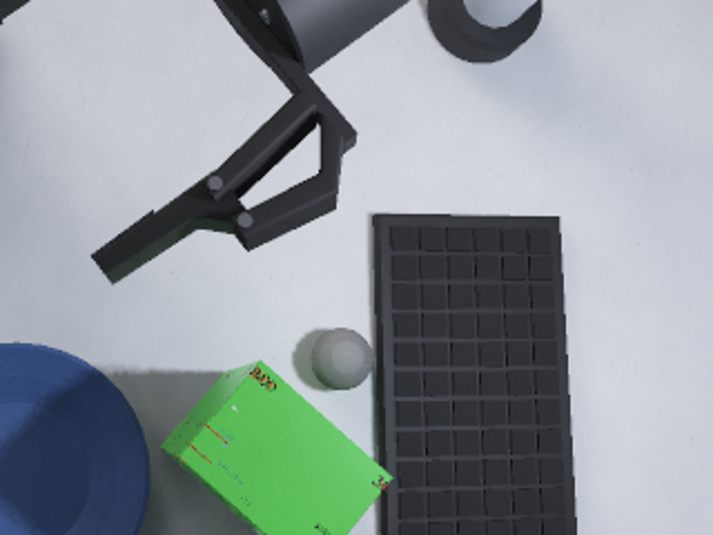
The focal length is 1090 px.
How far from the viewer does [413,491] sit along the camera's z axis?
2.319ft

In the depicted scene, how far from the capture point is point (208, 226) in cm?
34.3

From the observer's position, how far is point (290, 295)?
2.359 feet

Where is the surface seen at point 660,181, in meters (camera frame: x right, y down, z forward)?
(0.217, -0.062, 0.791)

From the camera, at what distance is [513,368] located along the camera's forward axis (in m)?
0.733

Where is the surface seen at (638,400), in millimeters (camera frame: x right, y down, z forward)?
(193, 91, 766)

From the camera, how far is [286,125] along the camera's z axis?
1.112ft

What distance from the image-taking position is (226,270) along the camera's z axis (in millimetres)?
711

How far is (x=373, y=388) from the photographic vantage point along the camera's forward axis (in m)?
0.724

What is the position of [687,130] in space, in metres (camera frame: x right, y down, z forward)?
(0.240, -0.100, 0.802)

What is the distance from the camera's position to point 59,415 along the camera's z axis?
67.2 cm

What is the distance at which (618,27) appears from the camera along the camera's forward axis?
31.50 inches
